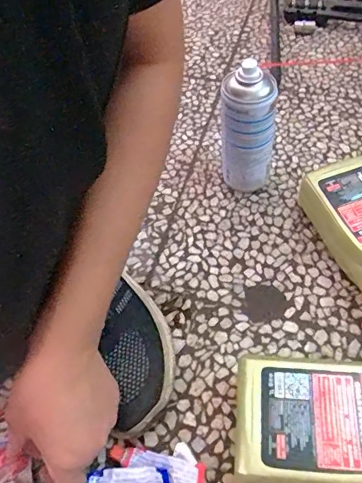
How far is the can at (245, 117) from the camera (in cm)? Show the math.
Opposite edges: (248, 57), (248, 192)
True size ≈ 16.5 cm
Size in pixels = 192 − 57 = 135 px
Focal length ≈ 440 px
Distance = focal length × true size / size in pixels = 440 × 16.5 / 135 = 53.8 cm
